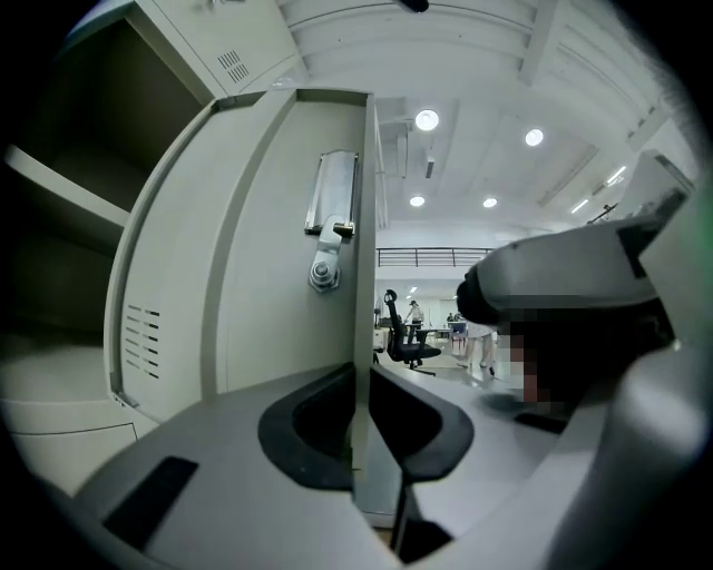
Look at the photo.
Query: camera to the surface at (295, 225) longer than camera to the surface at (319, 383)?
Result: yes
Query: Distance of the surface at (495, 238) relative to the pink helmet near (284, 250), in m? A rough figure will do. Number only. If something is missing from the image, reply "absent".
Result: absent
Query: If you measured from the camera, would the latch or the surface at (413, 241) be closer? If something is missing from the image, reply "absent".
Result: latch
